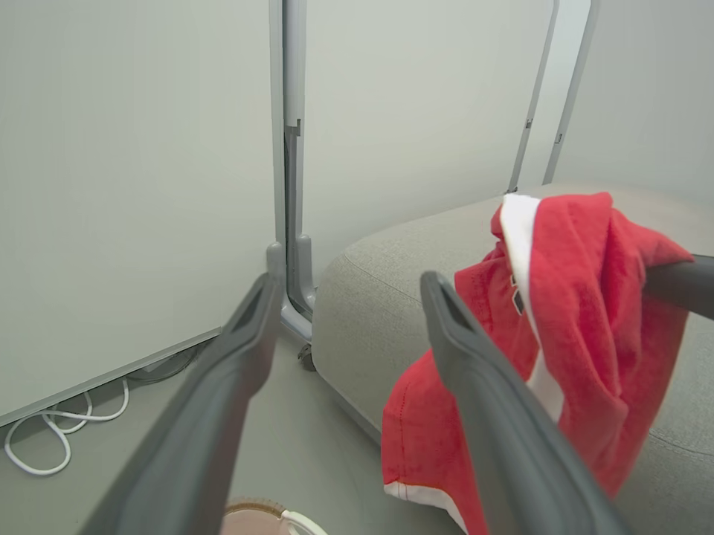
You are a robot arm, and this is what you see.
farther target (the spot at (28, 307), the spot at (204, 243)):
the spot at (204, 243)
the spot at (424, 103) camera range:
95.2 cm
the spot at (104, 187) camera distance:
54.6 cm
